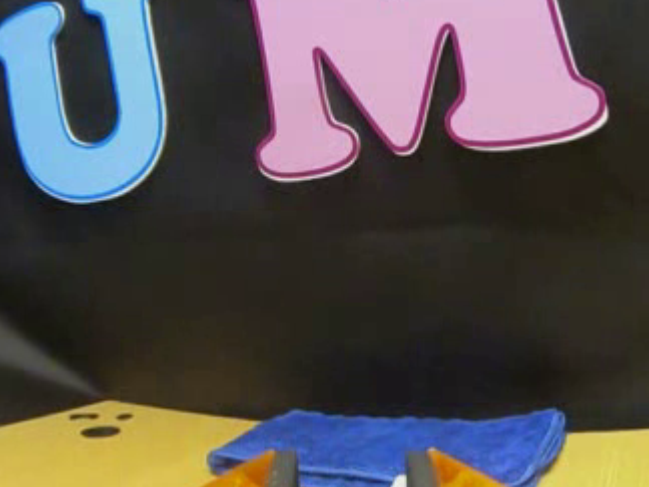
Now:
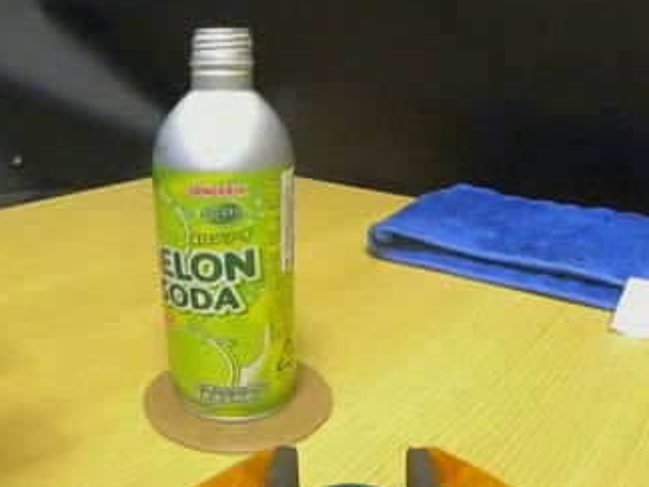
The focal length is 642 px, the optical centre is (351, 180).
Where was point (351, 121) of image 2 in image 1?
[203, 363]
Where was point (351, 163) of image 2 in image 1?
[207, 400]
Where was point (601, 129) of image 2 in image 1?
[388, 357]
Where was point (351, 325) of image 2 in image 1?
out of view
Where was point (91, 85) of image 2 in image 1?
out of view
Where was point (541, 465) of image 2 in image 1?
out of view
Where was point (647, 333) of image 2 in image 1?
out of view
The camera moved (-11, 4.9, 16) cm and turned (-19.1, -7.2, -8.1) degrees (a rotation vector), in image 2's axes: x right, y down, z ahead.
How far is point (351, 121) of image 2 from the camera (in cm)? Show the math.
Same point in image 1: (203, 363)
Lens distortion: too large to triangulate
Estimated depth ≈ 68.1 cm
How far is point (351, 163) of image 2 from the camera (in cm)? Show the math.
Same point in image 1: (207, 400)
Lens distortion: too large to triangulate
Estimated depth ≈ 70.3 cm
